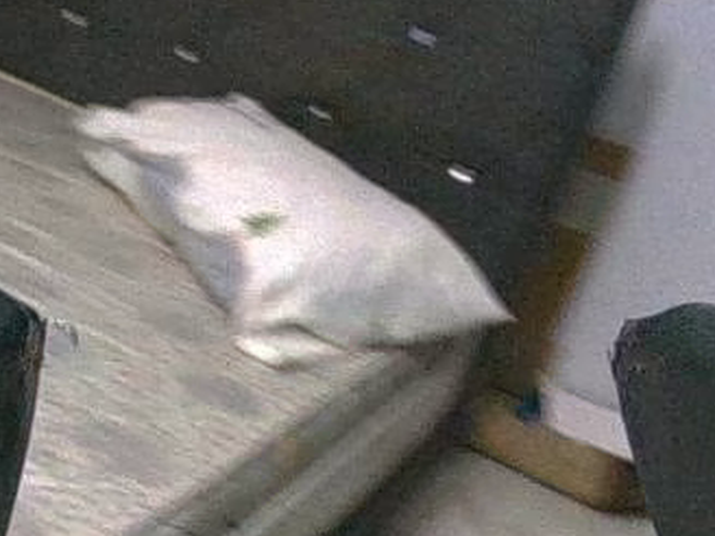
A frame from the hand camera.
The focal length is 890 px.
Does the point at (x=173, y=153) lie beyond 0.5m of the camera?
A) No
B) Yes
B) Yes
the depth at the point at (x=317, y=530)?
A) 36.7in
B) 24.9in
A) 36.7in
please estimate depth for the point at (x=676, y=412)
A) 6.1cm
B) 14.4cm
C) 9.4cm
C) 9.4cm
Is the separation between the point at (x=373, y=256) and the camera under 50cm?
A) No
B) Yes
A) No
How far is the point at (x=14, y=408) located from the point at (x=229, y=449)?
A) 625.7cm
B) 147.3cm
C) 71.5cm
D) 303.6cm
C) 71.5cm
